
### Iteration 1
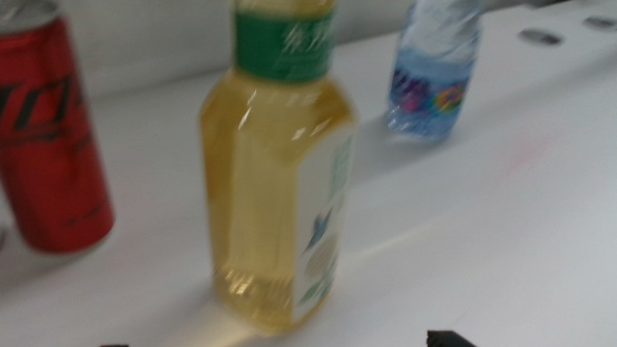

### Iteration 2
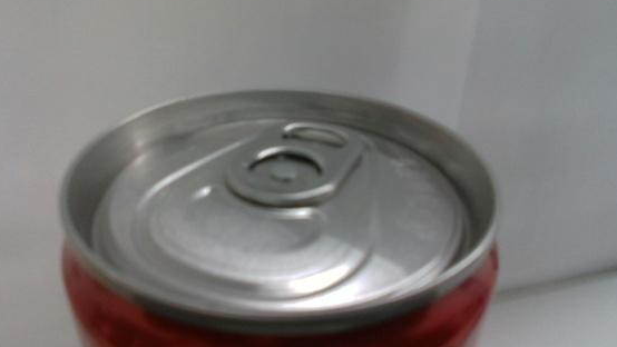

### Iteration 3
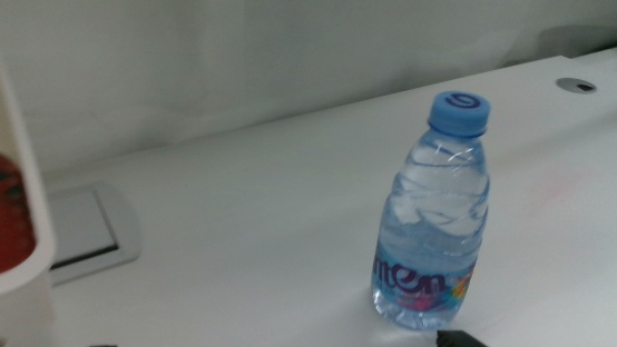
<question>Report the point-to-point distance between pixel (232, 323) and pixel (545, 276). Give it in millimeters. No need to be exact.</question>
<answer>233 mm</answer>
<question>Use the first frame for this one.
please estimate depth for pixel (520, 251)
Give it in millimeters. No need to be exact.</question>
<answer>321 mm</answer>
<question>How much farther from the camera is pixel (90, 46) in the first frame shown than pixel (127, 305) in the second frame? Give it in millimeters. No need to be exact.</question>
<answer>268 mm</answer>
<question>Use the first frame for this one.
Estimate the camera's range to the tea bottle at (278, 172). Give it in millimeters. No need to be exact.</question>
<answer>194 mm</answer>
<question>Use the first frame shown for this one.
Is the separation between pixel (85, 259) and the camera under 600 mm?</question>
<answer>yep</answer>
